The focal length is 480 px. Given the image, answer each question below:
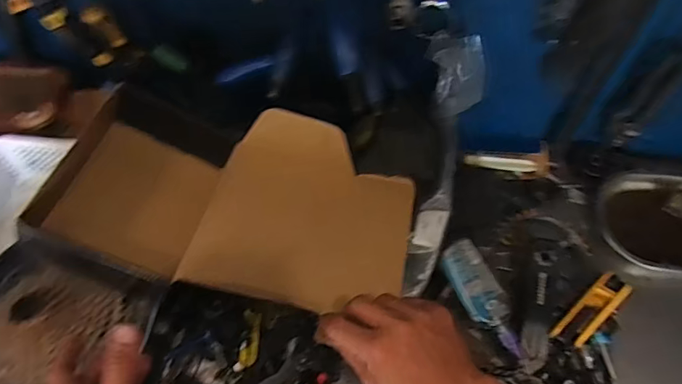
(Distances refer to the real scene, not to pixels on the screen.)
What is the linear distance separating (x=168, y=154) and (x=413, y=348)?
41.3cm

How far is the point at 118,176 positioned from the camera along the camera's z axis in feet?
1.950

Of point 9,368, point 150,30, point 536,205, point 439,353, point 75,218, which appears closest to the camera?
point 439,353

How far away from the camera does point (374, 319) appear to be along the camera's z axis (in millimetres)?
404

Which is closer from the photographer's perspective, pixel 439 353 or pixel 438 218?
pixel 439 353

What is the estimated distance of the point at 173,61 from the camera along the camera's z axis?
60.5 centimetres

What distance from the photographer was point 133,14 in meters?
0.632

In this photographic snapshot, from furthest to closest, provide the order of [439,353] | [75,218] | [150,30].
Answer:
[150,30]
[75,218]
[439,353]

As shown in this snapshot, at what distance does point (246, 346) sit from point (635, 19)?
590 mm

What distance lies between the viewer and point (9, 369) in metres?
0.484

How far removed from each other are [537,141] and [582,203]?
0.374 ft

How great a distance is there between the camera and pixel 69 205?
1.837 feet

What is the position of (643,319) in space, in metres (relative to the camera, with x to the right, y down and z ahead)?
(0.439, 0.185, 0.696)

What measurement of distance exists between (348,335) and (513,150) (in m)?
0.467

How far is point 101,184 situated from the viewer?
1.905 feet

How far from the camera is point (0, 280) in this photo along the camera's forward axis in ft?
1.870

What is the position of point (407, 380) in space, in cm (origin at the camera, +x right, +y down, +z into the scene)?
(5.2, 14.8, 37.7)

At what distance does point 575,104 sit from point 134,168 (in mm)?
597

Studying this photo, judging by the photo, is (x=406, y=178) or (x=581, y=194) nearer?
(x=406, y=178)

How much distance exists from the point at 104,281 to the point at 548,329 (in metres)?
0.527

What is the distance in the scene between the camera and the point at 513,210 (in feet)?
2.211

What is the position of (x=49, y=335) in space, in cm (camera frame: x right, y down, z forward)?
(-29.5, 14.5, 48.5)
